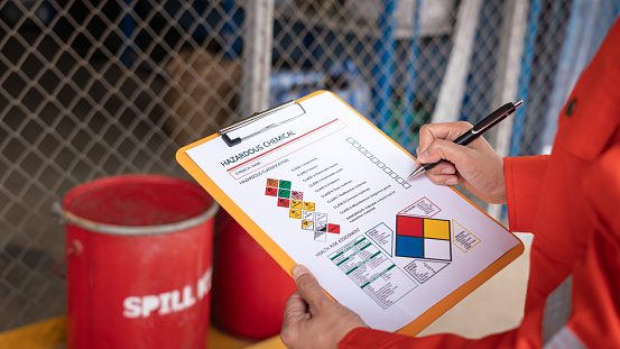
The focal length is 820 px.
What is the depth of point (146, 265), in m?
1.076
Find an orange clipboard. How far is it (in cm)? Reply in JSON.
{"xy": [290, 263], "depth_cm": 72.4}
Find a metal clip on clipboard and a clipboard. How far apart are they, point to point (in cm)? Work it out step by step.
Metal clip on clipboard: at (256, 119), depth ≈ 82.8 cm
Clipboard: at (338, 246), depth ≈ 74.1 cm
Difference in the image plane ≈ 14.5 cm
Depth difference = 82.8 - 74.1 = 8.7 cm
Straight-line distance = √(difference in the image plane² + depth difference²) = √(14.5² + 8.7²) = 16.9 cm
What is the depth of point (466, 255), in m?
0.756
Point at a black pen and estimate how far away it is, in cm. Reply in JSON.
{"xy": [477, 131], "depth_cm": 82.4}
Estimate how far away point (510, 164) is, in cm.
81.6
